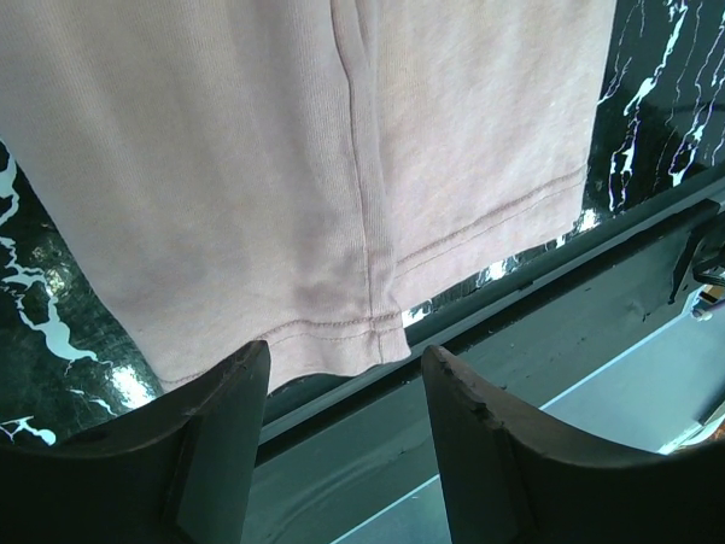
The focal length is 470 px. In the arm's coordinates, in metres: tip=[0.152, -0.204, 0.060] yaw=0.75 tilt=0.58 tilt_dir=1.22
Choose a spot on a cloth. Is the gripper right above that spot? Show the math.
Cloth: pixel (279, 171)
Spot straight below the gripper: (287, 285)
Offset right in the image ~ -0.002 m
Offset up in the image ~ 0.047 m
Image right, in the arm's axes = (cos(yaw), sin(yaw)) = (cos(0.75), sin(0.75)) = (0.732, 0.682)
Image up, in the arm's axes = (-sin(yaw), cos(yaw)) = (-0.682, 0.732)
Move = offset right * image right + offset up * image up = -0.002 * (0.732, 0.682) + 0.047 * (-0.682, 0.732) = (-0.034, 0.033) m
Goal = tip + move = (0.152, -0.204) + (-0.034, 0.033) = (0.118, -0.171) m
Distance to move = sqrt((-0.034)**2 + 0.033**2) = 0.047 m
Lined up (within 0.02 m)? 0.047 >= 0.02, so no
